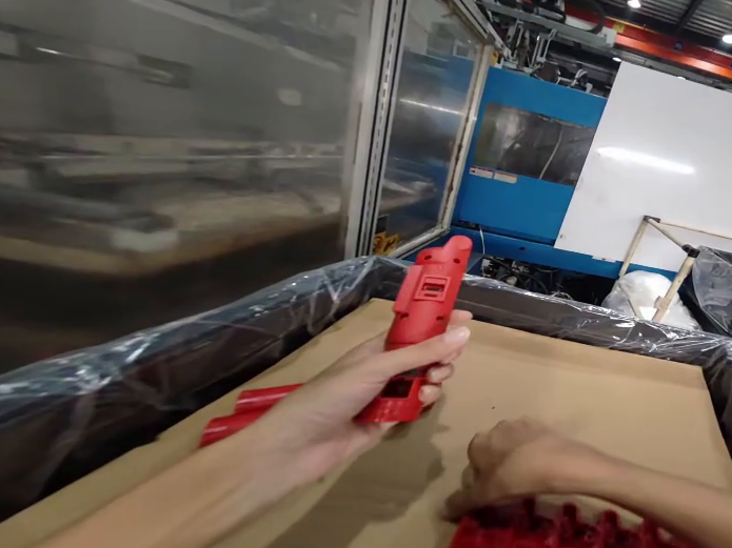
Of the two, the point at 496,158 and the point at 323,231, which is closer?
the point at 323,231

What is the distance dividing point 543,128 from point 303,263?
121.3 centimetres

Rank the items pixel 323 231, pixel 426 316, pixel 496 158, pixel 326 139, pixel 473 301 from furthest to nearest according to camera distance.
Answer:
pixel 496 158
pixel 326 139
pixel 323 231
pixel 473 301
pixel 426 316

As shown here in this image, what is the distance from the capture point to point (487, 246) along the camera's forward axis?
1.754 m

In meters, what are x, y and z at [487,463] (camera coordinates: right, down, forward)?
(0.077, 0.192, 0.283)

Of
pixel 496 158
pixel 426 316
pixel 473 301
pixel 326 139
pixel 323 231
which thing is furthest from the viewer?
pixel 496 158

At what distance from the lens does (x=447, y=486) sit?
345mm

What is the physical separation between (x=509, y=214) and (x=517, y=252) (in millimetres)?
241

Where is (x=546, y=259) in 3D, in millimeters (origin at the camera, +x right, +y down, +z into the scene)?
(704, -66, 1571)

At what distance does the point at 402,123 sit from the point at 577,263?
3.647ft

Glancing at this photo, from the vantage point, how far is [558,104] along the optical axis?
1.245m

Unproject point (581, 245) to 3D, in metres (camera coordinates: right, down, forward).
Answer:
(0.837, -0.153, 1.454)

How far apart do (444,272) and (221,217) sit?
0.688m

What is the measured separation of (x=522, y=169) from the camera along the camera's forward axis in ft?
5.026

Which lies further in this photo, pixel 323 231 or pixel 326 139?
pixel 326 139

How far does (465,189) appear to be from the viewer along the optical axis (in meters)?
1.622

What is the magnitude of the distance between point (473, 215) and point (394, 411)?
64.13 inches

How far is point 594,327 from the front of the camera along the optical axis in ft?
1.562

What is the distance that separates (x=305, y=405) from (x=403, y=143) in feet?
5.236

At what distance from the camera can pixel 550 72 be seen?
1524 millimetres

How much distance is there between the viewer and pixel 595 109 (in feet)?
3.781

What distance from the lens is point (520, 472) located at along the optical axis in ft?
0.812
